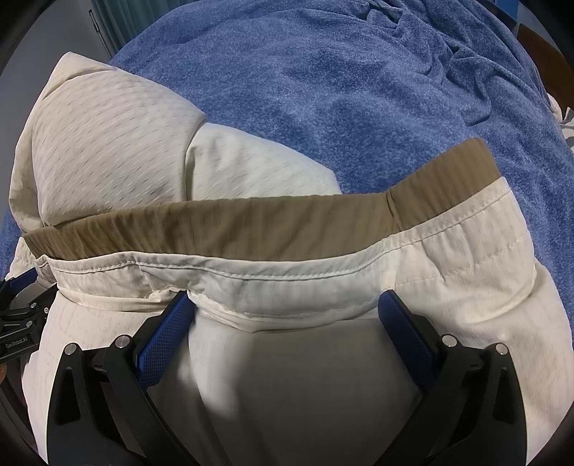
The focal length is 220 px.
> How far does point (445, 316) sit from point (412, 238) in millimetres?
39
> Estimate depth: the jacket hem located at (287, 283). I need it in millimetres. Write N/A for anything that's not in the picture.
86
